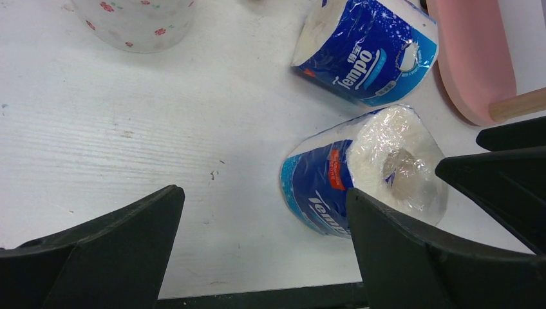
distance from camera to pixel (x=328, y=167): 21.3 centimeters.
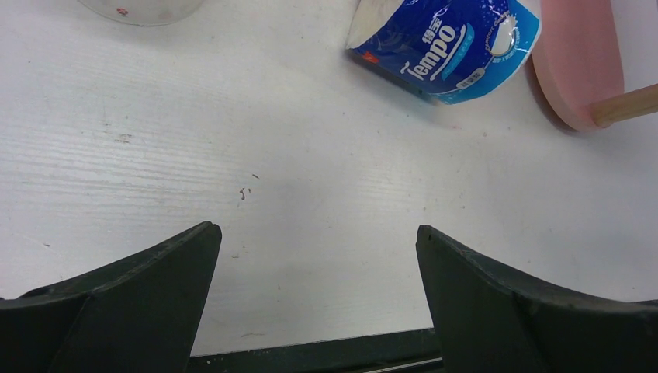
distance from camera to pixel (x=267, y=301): 24.1 centimeters.
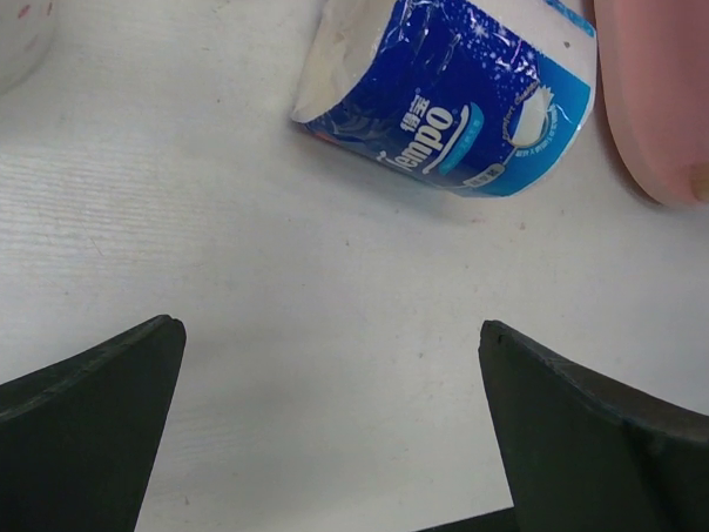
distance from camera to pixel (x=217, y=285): 25.5 centimeters.
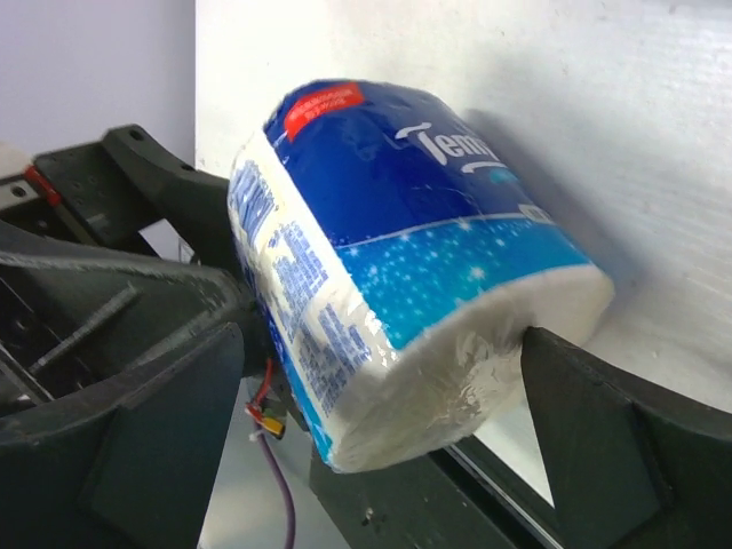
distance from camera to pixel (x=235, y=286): 16.9 centimeters.
